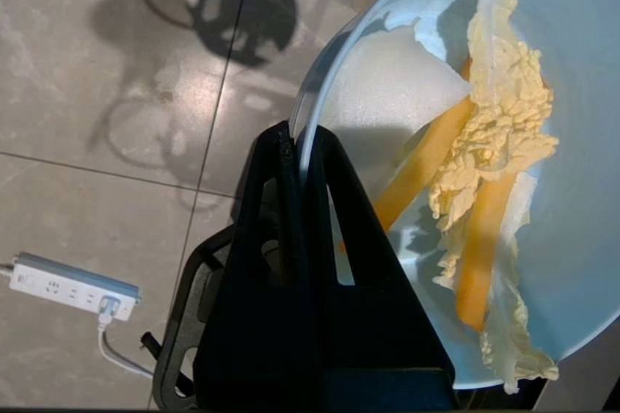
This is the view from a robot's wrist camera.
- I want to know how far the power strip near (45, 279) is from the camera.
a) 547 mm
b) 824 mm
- b
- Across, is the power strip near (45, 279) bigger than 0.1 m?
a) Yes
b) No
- b
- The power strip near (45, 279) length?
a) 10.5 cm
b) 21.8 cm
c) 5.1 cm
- b
